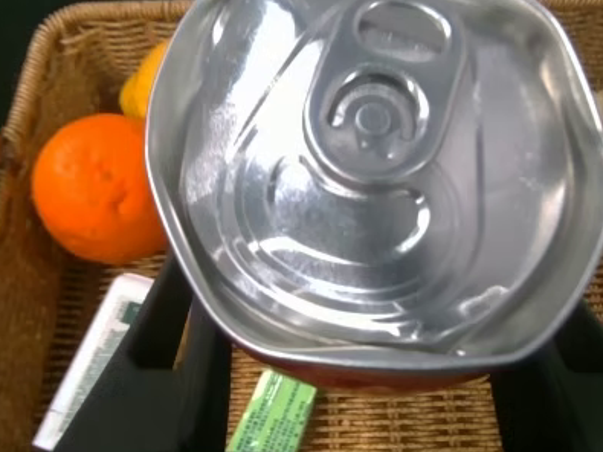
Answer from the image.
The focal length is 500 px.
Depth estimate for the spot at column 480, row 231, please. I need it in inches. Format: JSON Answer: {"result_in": 3.5}
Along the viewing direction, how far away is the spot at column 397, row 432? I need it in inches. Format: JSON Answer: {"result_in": 9.3}
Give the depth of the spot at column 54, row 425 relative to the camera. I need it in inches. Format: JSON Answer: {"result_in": 7.9}
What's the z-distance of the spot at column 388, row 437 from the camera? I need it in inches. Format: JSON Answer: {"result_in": 9.3}
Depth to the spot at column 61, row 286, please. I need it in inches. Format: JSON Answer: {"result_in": 10.8}
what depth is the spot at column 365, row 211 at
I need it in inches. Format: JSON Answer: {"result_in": 3.5}
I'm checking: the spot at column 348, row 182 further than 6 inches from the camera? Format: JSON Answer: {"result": false}
